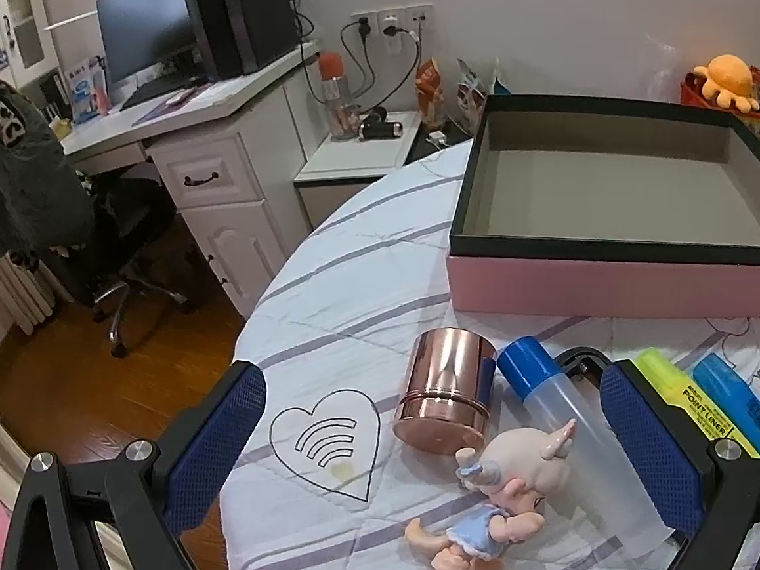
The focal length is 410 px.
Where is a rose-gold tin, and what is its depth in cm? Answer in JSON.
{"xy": [444, 408], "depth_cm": 16.8}
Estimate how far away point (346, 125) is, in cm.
112.7
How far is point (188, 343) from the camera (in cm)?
117.6
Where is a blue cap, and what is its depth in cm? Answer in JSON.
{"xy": [524, 364], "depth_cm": 18.6}
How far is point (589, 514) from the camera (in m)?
0.146
